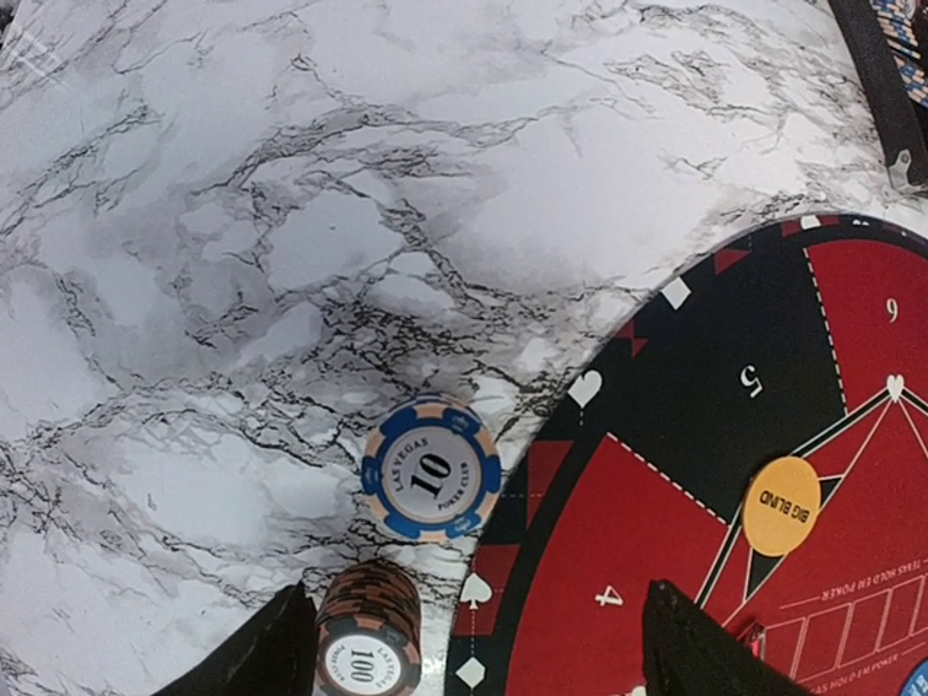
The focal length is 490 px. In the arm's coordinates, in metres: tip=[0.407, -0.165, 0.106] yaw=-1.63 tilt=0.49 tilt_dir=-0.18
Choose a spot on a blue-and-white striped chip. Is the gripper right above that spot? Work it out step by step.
Blue-and-white striped chip: pixel (429, 467)
Where the gripper would land: (462, 504)
Gap right in the picture ≈ -0.011 m
Gap up in the picture ≈ 0.025 m
Picture right, in the arm's axes = (cos(yaw), sin(yaw)) = (cos(-1.63), sin(-1.63)) = (-0.059, -0.998)
Picture up, in the arm's axes = (-sin(yaw), cos(yaw)) = (0.998, -0.059)
Move = gap right × picture right + gap up × picture up = -0.011 × (-0.059, -0.998) + 0.025 × (0.998, -0.059) = (0.026, 0.010) m
Goal = tip + move = (0.407, -0.165) + (0.026, 0.010) = (0.433, -0.155) m
Distance to move = √(0.026² + 0.010²) = 0.028 m
Lined up (within 0.02 m)? 0.028 ≥ 0.02, so no
